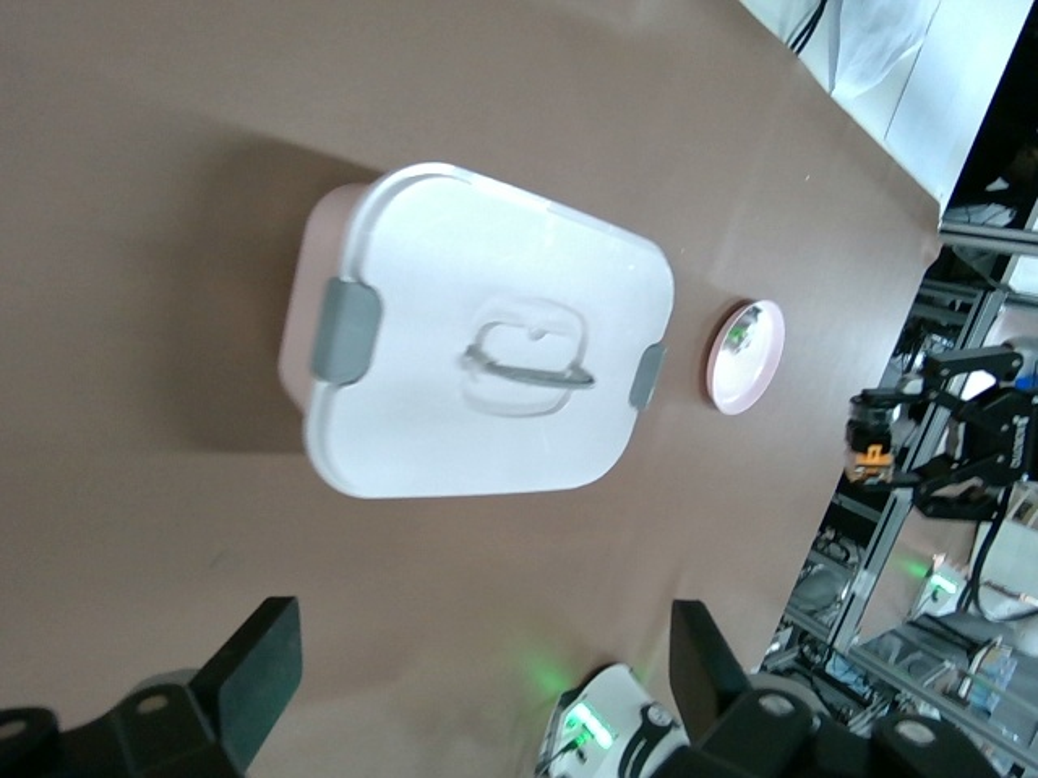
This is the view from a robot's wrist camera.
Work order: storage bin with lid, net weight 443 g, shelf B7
How long is the box near column 438, row 292 in reality?
=> Roughly 13.2 in
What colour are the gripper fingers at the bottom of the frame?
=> Black
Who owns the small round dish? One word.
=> Unknown
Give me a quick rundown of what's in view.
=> A lidded plastic container sits on a plain tabletop with a small round dish beside it. Two dark gripper fingers show along the bottom edge, with a small device showing a lit green light between them. Off the table on the right there's a metal frame, cables and another robot arm.
Hey, how wide's the box near column 438, row 292?
=> Roughly 9.3 in
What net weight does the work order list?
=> 443 g
